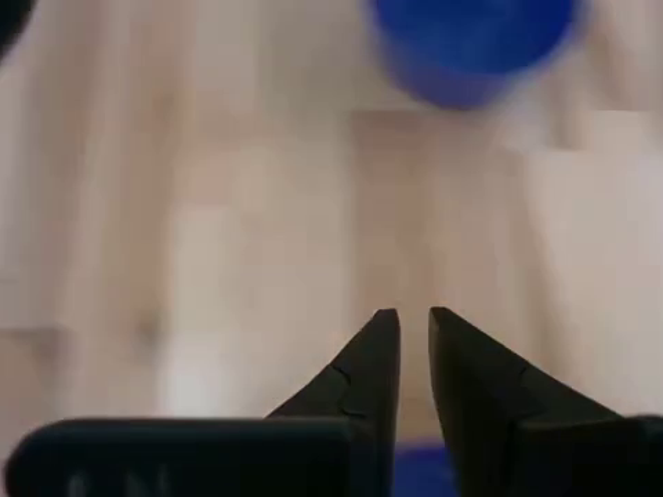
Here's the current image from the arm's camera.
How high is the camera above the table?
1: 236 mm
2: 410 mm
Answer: 1
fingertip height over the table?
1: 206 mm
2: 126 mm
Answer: 2
